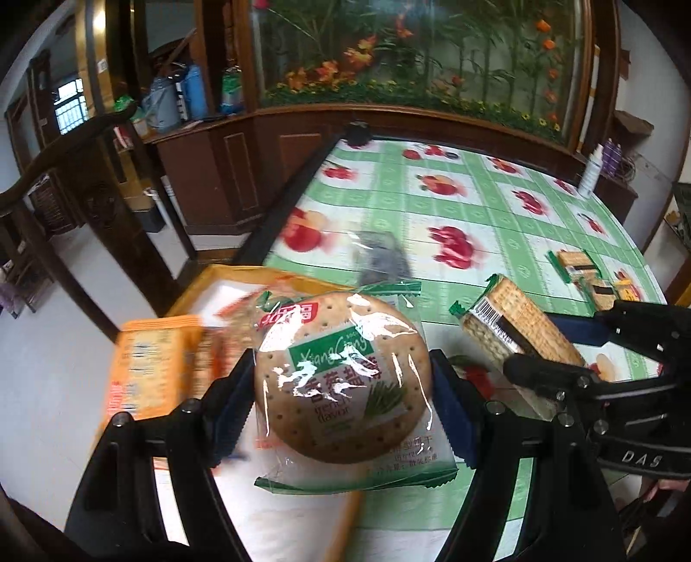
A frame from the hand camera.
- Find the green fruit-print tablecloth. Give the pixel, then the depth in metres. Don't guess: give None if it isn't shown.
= <475, 208>, 0.394 m
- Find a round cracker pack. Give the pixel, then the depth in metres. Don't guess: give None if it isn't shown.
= <343, 381>, 0.096 m
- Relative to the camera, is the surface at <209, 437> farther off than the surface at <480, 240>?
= no
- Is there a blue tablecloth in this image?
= no
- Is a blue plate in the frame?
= no
